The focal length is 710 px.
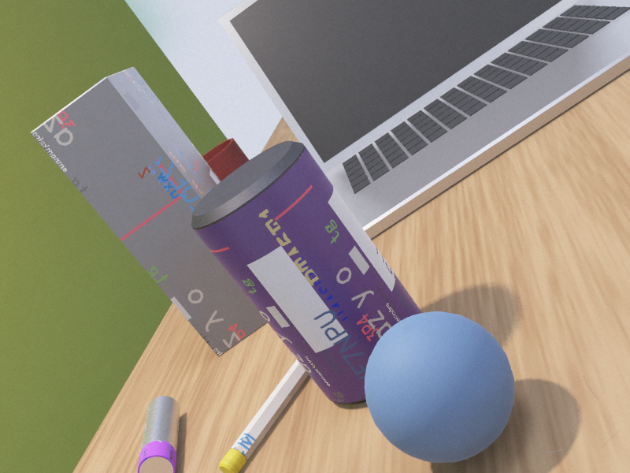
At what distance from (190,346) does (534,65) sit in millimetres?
366

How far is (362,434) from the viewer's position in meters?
0.329

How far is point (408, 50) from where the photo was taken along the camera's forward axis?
69.5cm

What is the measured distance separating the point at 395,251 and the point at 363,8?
32.0cm

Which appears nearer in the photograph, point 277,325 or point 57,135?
point 277,325

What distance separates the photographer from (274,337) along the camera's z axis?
484 millimetres

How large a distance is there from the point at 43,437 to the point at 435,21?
694 millimetres

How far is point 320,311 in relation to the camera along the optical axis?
1.066ft

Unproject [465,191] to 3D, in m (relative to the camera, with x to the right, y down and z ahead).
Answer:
(0.104, -0.031, 0.492)

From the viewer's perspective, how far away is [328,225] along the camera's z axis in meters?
0.322

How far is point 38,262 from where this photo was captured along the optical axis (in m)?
1.054

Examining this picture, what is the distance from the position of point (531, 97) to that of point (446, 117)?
9.6 centimetres

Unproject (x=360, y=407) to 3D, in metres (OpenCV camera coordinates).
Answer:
(0.022, 0.084, 0.348)

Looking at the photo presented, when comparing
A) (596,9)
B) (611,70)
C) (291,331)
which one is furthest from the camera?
(596,9)

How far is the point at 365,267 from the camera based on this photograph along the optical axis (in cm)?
33.1

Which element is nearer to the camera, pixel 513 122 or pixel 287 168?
pixel 287 168

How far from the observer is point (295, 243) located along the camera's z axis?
31.4 centimetres
